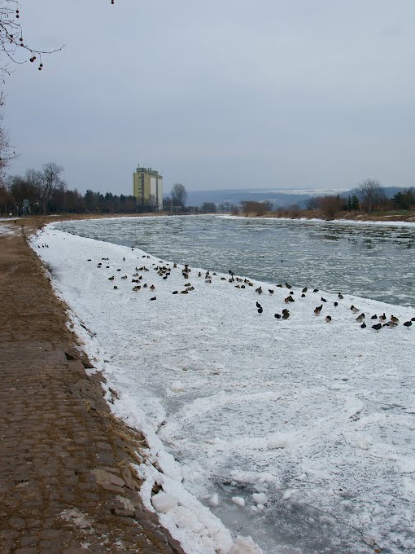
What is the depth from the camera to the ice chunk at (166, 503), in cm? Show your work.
Edges: (151, 502), (178, 502)
True span across the view ~ 24.6 cm
Apparent span = 178 - 151 = 27 px
Focal length ~ 520 px
Depth = focal length * true span / apparent span = 520 * 24.6 / 27 = 473.8 cm
